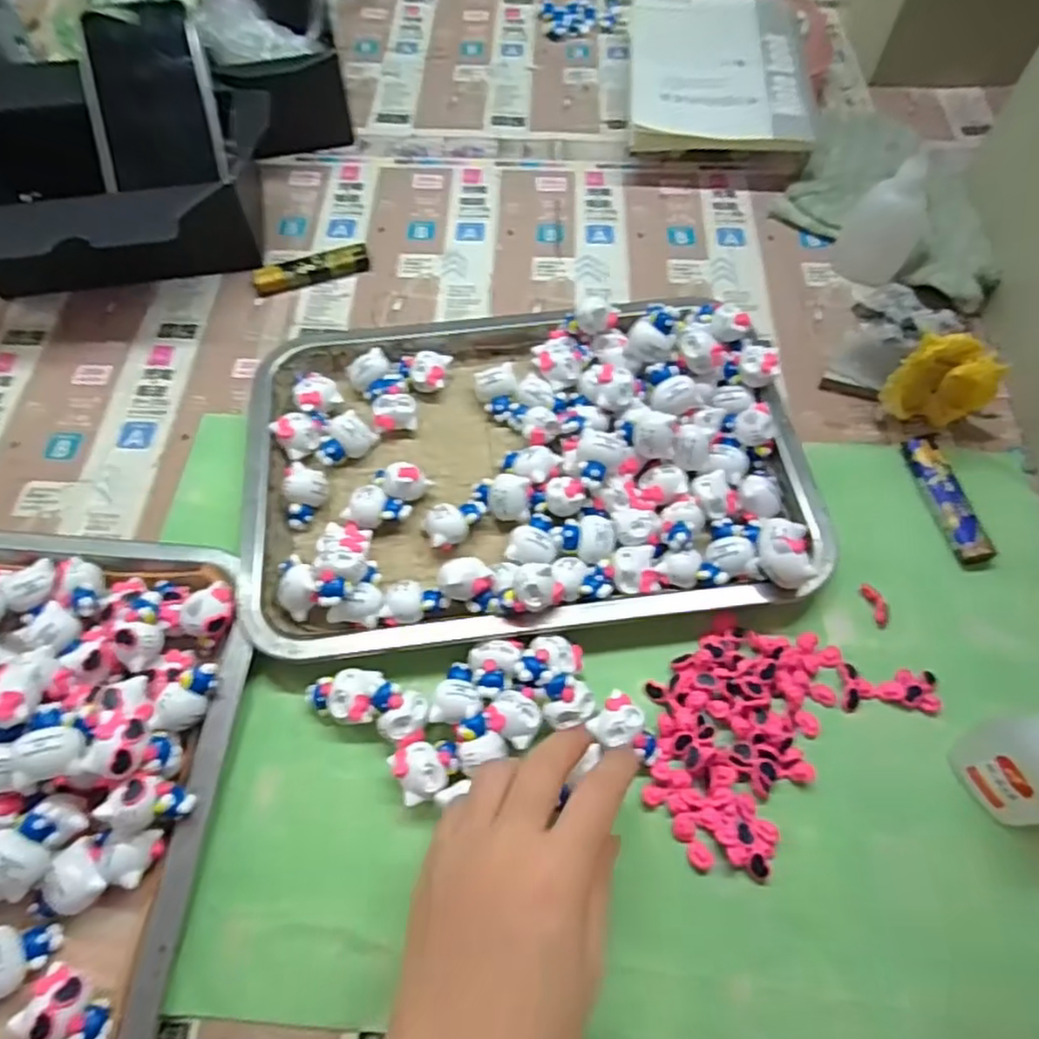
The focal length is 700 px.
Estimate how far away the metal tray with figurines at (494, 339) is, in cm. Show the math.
Edges: (241, 504), (803, 447)
True span ~ 32.1 cm
Span in pixels = sqrt((803 - 241)**2 + (504 - 447)**2) = 565 px
Depth = focal length * true span / span in pixels = 700 * 32.1 / 565 = 39.8 cm
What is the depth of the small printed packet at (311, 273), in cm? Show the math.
Edges: (253, 285), (369, 256)
True span ~ 8.4 cm
Span in pixels = sqrt((369 - 253)**2 + (285 - 256)**2) = 120 px
Depth = focal length * true span / span in pixels = 700 * 8.4 / 120 = 49.0 cm
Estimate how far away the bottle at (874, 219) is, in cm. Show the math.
Edges: (928, 159), (837, 275)
True span ~ 9.6 cm
Span in pixels = sqrt((928 - 837)**2 + (275 - 159)**2) = 147 px
Depth = focal length * true span / span in pixels = 700 * 9.6 / 147 = 45.7 cm
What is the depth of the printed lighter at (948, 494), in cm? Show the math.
Edges: (911, 436), (981, 564)
True span ~ 8.2 cm
Span in pixels = sqrt((981 - 911)**2 + (564 - 436)**2) = 146 px
Depth = focal length * true span / span in pixels = 700 * 8.2 / 146 = 39.3 cm
